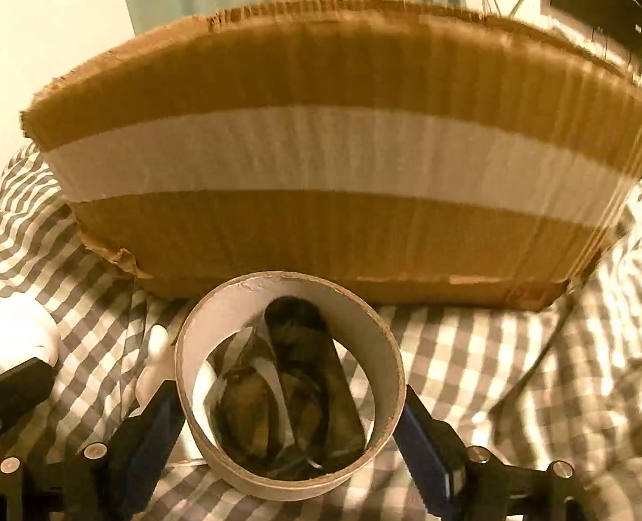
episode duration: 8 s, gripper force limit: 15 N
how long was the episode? 8 s
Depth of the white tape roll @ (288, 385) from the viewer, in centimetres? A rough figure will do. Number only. 11
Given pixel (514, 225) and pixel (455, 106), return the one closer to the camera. pixel (455, 106)
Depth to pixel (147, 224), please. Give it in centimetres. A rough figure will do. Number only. 12
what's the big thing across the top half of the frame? a cardboard box
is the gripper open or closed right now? It's open, with its two fingers spread apart around a round object.
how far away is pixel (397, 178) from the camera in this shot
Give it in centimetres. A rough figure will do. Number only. 10
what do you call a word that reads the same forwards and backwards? It's called a palindrome.
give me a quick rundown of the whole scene A wrist camera looks down at a tape roll sitting between two dark gripper fingers, with something dark and shiny visible through its middle. Behind it is a worn cardboard box with a pale strip of tape across it. Everything rests on a rumpled checked cloth.
